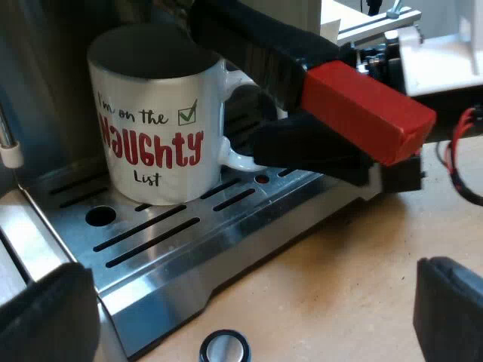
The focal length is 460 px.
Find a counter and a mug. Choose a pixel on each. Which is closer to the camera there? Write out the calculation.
Counter: pixel (339, 278), depth: about 34.5 cm
Mug: pixel (155, 121), depth: about 26.4 cm
Depths: 26.4 < 34.5
Closer to the camera: mug
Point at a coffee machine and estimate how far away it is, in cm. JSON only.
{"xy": [38, 113], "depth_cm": 29.3}
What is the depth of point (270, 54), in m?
0.18
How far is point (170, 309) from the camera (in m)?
0.28
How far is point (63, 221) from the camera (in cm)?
29.3
